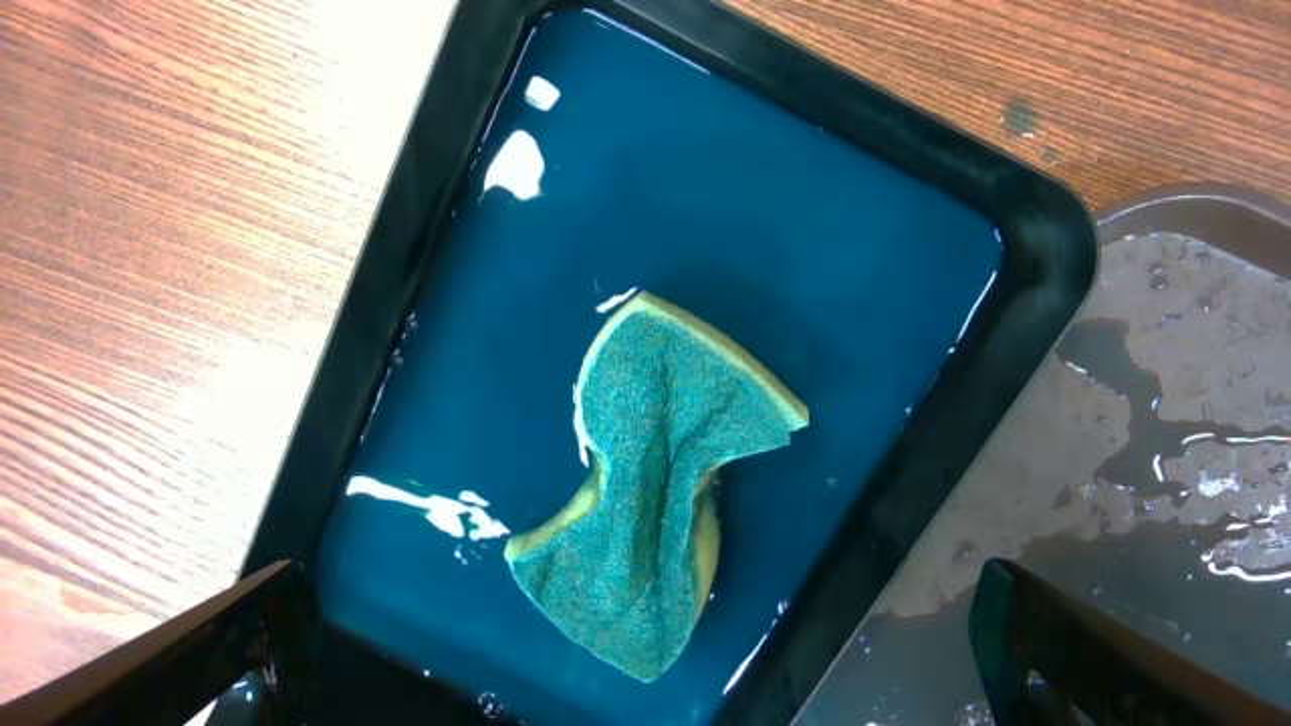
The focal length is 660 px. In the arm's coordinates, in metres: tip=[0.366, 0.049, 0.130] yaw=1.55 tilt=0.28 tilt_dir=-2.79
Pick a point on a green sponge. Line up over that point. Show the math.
Green sponge: at (682, 406)
Where the gripper would land: (682, 408)
Error right in the image ≈ 0.000 m
Error up in the image ≈ 0.000 m
Image right, in the arm's axes = (cos(yaw), sin(yaw)) = (cos(1.55), sin(1.55)) = (0.021, 1.000)
Image up, in the arm's axes = (-sin(yaw), cos(yaw)) = (-1.000, 0.021)
Move = error right × image right + error up × image up = 0.000 × (0.021, 1.000) + 0.000 × (-1.000, 0.021) = (0.000, 0.000) m
New position = tip + move = (0.366, 0.049) + (0.000, 0.000) = (0.366, 0.049) m
Length of the move = √(0.000² + 0.000²) = 0.000 m
Already lined up (within 0.02 m)? 0.000 < 0.02, so yes
